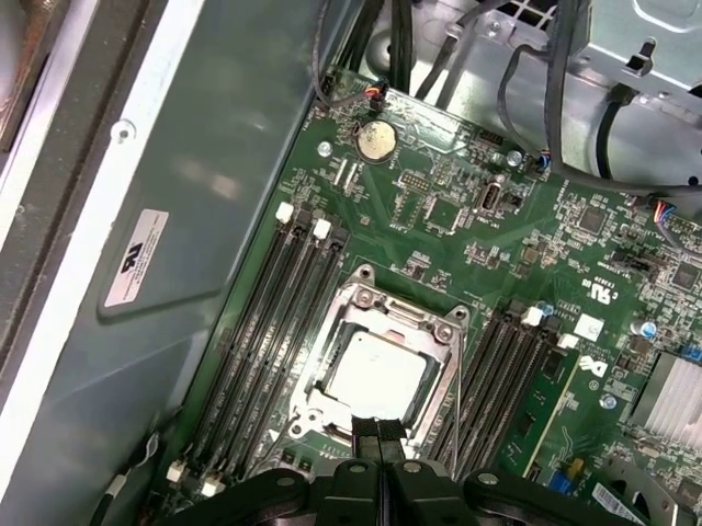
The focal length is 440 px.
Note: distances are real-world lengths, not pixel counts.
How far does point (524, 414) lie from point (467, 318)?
0.185 ft

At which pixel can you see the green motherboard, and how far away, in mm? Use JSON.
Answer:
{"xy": [440, 220], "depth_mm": 232}

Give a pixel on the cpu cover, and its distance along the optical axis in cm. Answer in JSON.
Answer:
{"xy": [387, 313], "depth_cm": 22.8}

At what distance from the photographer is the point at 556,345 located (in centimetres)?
22.2

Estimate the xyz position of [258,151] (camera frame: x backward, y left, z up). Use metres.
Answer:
(-0.191, 0.041, 0.052)

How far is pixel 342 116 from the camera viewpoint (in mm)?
231

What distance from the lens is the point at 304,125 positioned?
0.233m

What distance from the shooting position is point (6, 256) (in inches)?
3.36

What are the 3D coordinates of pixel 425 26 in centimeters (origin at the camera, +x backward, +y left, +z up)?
(-24.5, -4.2, 13.8)

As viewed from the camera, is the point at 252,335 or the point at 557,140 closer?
the point at 557,140

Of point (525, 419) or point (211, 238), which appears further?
point (525, 419)

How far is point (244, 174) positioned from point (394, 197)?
0.272 ft

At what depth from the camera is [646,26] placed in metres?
0.146

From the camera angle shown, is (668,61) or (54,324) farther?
(668,61)

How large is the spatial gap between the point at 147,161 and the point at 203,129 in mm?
29

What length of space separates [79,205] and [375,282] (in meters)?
0.163

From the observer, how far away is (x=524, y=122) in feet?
0.793

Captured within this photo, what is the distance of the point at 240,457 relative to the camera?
23.7 centimetres

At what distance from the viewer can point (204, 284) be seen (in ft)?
0.644
